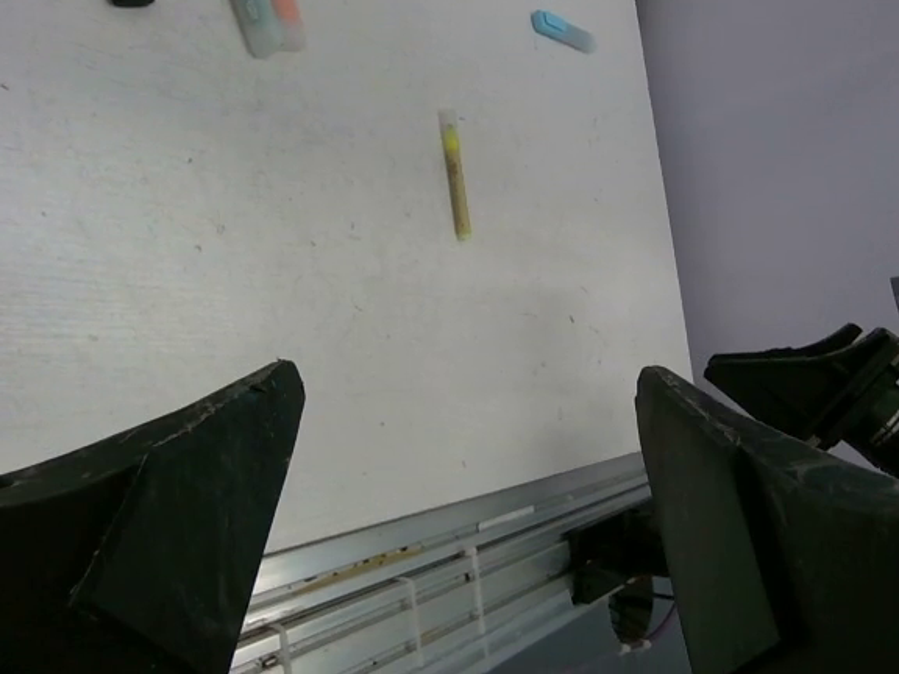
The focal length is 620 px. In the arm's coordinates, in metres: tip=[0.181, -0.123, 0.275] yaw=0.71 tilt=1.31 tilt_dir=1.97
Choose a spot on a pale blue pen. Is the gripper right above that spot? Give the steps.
Pale blue pen: pixel (261, 28)
Where the gripper would land: (99, 432)
Gap right in the image ≈ 0.050 m
Gap up in the image ≈ 0.277 m
Image right, in the arm's axes = (cos(yaw), sin(yaw)) = (cos(0.71), sin(0.71)) = (0.758, 0.652)
Image up, in the arm's axes = (-sin(yaw), cos(yaw)) = (-0.652, 0.758)
Move = gap right · image right + gap up · image up = 0.050 · (0.758, 0.652) + 0.277 · (-0.652, 0.758) = (-0.143, 0.243) m
New position = tip + move = (0.181, -0.123) + (-0.143, 0.243) = (0.038, 0.120) m
Distance to move = √((-0.143)² + 0.243²) = 0.282 m
Lined up (within 0.02 m)? 0.282 ≥ 0.02, so no
